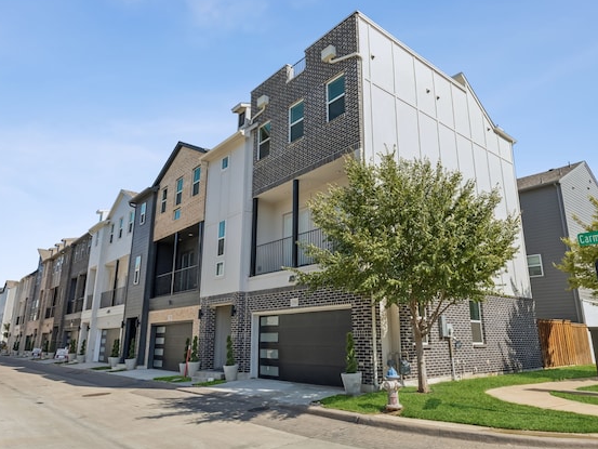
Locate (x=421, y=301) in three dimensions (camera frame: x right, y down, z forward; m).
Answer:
(3.01, 1.89, 10.50)

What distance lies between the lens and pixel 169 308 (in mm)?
22135

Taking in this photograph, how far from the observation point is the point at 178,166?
24347mm

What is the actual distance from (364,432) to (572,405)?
4.70 m

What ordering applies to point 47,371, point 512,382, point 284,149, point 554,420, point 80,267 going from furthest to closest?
point 80,267
point 47,371
point 284,149
point 512,382
point 554,420

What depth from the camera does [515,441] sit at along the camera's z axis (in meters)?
6.56

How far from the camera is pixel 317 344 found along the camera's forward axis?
14.0 meters

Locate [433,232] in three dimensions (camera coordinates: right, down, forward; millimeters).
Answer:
(3130, 176, 9929)

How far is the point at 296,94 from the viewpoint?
16760 mm

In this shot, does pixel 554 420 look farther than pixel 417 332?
No

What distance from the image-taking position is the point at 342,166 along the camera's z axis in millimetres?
14440

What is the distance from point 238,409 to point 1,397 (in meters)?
8.49

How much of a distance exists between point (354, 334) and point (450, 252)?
405cm

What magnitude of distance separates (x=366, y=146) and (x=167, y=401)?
9529 millimetres

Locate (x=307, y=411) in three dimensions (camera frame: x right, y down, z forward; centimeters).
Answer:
(21, 435, 1000)

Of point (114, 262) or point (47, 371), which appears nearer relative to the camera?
point (47, 371)

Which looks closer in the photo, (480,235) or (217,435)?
(217,435)

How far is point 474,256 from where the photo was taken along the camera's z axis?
9.71 meters

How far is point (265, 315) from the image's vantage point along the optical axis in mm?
16341

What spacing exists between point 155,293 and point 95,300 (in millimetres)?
9746

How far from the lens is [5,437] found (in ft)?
26.9

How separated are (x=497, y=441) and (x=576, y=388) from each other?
6.58m

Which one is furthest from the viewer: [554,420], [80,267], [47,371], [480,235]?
[80,267]
